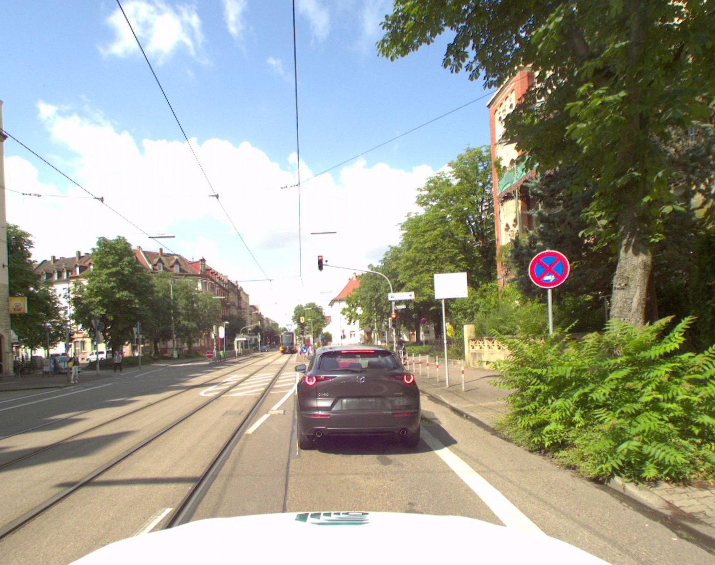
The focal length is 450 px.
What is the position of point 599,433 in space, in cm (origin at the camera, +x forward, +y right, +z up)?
(543, 287, -179)

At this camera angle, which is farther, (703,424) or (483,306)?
(483,306)

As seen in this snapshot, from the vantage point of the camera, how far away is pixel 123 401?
12909 millimetres

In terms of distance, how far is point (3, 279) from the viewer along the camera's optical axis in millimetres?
26881

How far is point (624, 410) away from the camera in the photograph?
507 centimetres

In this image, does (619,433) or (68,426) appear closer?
(619,433)

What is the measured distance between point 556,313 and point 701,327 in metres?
6.62

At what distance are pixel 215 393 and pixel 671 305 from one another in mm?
13842

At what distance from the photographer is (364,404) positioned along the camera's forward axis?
6106 millimetres

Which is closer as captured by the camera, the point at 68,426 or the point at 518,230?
the point at 68,426

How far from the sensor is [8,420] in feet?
34.7

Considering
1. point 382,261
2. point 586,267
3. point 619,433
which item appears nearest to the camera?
point 619,433

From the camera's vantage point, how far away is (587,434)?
5464 millimetres

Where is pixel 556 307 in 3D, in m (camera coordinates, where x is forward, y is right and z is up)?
(15.32, 6.43, -0.89)

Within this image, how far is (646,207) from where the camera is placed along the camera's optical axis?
625cm

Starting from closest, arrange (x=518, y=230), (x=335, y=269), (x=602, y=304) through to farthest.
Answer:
1. (x=518, y=230)
2. (x=602, y=304)
3. (x=335, y=269)

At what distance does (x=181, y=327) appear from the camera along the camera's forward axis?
62.0 metres

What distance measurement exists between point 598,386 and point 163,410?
9.30m

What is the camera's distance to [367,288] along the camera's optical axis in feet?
153

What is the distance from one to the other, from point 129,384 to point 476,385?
56.2ft

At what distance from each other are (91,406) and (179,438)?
23.3 ft

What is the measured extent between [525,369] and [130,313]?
4602cm

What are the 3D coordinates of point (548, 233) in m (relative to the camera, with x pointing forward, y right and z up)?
(10.78, 4.25, 1.01)
